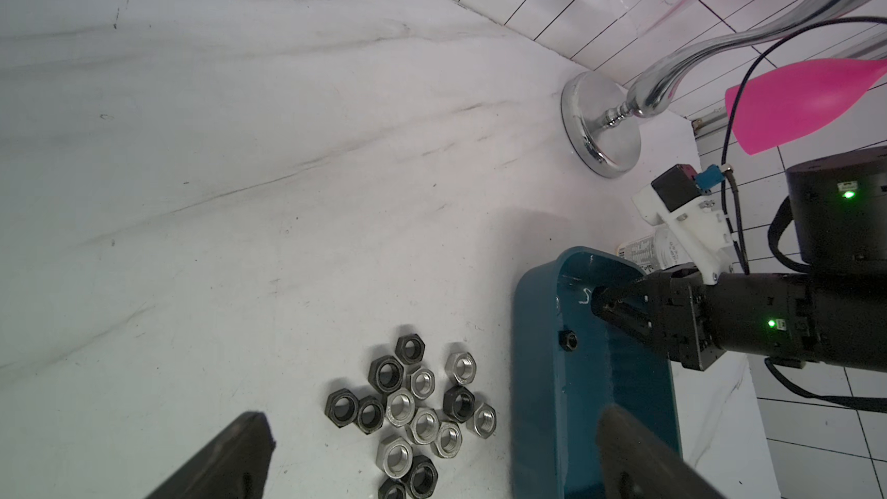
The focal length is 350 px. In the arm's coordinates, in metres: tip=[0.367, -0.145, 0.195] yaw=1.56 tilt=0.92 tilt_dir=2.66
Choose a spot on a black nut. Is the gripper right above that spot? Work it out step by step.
Black nut: pixel (387, 370)
Going straight down, the gripper lands at: (288, 377)
Gap right in the picture ≈ 0.075 m
Gap up in the picture ≈ 0.003 m
Picture right, in the arm's axes = (cos(yaw), sin(yaw)) = (cos(1.56), sin(1.56)) = (0.011, 1.000)
Picture up, in the arm's axes = (-sin(yaw), cos(yaw)) = (-1.000, 0.011)
Move = gap right × picture right + gap up × picture up = 0.075 × (0.011, 1.000) + 0.003 × (-1.000, 0.011) = (-0.002, 0.075) m
Goal = tip + move = (0.367, -0.145) + (-0.002, 0.075) = (0.365, -0.070) m
Distance to move = √((-0.002)² + 0.075²) = 0.075 m
Lined up (within 0.02 m)? 0.075 ≥ 0.02, so no
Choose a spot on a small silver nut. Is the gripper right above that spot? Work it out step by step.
Small silver nut: pixel (459, 368)
Going straight down, the gripper lands at: (288, 377)
Gap right in the picture ≈ 0.144 m
Gap up in the picture ≈ 0.003 m
Picture right, in the arm's axes = (cos(yaw), sin(yaw)) = (cos(1.56), sin(1.56)) = (0.011, 1.000)
Picture up, in the arm's axes = (-sin(yaw), cos(yaw)) = (-1.000, 0.011)
Move = gap right × picture right + gap up × picture up = 0.144 × (0.011, 1.000) + 0.003 × (-1.000, 0.011) = (-0.001, 0.144) m
Goal = tip + move = (0.367, -0.145) + (-0.001, 0.144) = (0.366, -0.001) m
Distance to move = √((-0.001)² + 0.144²) = 0.144 m
Lined up (within 0.02 m)? 0.144 ≥ 0.02, so no
